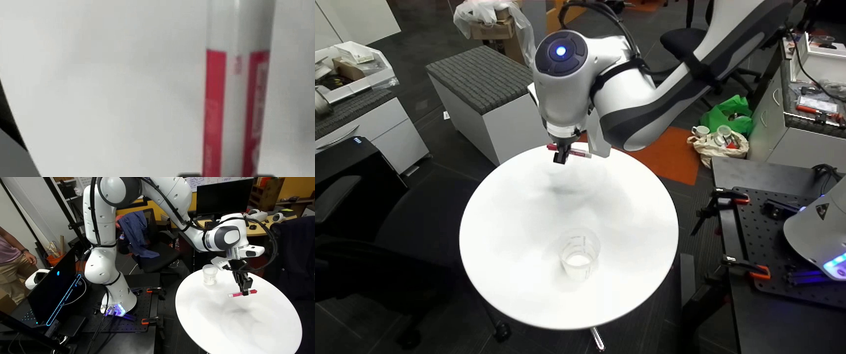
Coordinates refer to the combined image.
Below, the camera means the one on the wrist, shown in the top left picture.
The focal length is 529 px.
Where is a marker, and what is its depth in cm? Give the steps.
Position in the image: (239, 100)
Endpoints: (204, 121), (262, 126)
Size in pixels = sqrt((262 - 204)^2 + (126 - 121)^2) = 58 px
Physical size ≈ 1.7 cm
Depth = focal length * physical size / size in pixels = 529 * 1.7 / 58 = 15.5 cm
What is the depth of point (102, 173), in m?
0.419
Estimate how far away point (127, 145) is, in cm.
39.4
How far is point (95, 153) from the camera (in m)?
0.412
